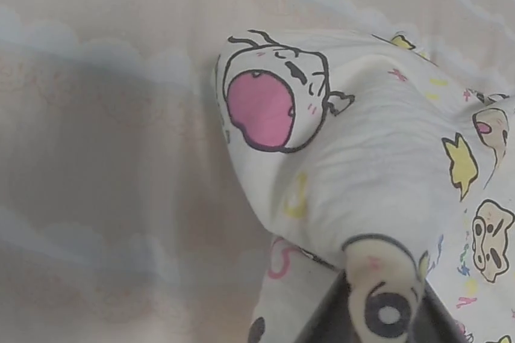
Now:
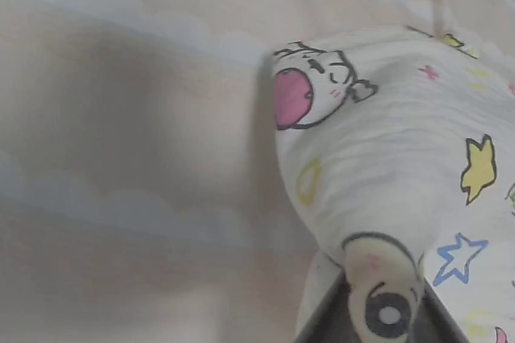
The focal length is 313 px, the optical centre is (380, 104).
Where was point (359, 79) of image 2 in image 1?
moved
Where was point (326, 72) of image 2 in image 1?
moved
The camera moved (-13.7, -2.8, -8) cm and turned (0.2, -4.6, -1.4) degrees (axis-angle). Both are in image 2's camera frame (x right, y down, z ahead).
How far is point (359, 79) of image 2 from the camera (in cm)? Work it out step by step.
In image 1: it moved, so can't triangulate
Depth: about 10.5 cm
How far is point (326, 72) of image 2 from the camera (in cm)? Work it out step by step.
In image 1: it moved, so can't triangulate
Depth: about 10.4 cm
